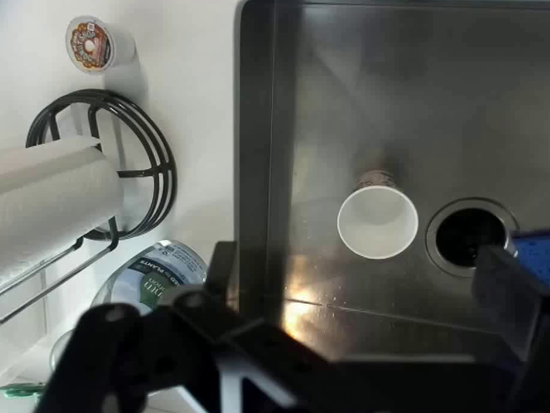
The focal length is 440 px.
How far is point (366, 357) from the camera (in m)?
0.688
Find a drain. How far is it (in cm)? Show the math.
Position in the image: (467, 236)
Endpoints: (430, 257), (509, 212)
Apparent span = sqrt((509 - 430)^2 + (257 - 212)^2) = 91 px
Actual span: about 11.5 cm
Distance from the camera = focal length * actual span / apparent span = 440 * 11.5 / 91 = 55.6 cm
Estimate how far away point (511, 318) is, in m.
0.136
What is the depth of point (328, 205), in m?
0.624
